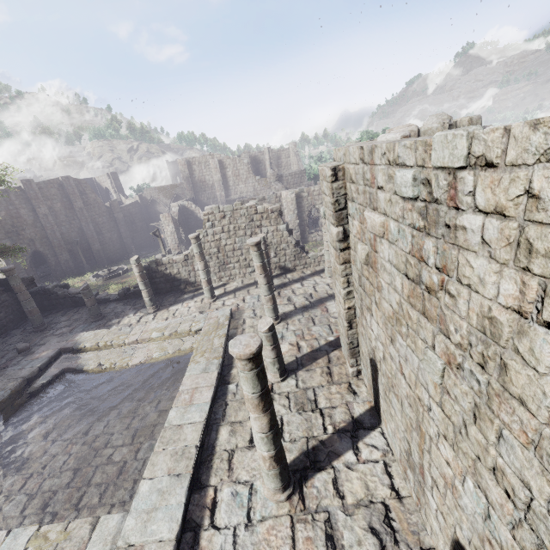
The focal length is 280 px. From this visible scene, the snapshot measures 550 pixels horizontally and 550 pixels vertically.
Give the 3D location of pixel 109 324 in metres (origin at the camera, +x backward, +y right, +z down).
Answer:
(-15.44, -9.29, 2.77)

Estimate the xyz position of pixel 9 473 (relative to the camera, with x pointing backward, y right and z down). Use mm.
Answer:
(-7949, -7664, 5751)

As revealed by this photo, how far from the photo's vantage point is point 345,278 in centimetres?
757

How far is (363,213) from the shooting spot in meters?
5.83

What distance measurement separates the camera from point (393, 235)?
15.3 feet

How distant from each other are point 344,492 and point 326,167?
7412 mm

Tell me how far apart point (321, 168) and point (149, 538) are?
29.5ft

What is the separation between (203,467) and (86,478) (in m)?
3.43

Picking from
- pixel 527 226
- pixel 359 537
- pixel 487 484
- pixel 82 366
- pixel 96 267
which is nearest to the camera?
pixel 527 226

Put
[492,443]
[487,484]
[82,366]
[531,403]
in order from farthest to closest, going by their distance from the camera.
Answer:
[82,366]
[487,484]
[492,443]
[531,403]

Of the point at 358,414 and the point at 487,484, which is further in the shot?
the point at 358,414

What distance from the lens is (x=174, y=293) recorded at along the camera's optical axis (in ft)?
59.3

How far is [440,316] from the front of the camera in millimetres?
3648

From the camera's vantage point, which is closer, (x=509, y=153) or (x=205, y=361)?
(x=509, y=153)

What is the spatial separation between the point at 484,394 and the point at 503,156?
96.9 inches

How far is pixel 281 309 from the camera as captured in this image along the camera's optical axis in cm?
1373

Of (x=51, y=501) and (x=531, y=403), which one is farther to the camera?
(x=51, y=501)

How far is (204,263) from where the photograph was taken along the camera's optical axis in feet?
49.5

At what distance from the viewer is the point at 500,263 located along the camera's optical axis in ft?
8.33

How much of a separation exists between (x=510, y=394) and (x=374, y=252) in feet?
11.0

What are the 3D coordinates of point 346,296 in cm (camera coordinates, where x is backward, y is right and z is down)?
(-778, 203, 60)

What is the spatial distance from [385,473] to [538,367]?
5.49 meters

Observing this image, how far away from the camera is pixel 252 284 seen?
56.4 ft
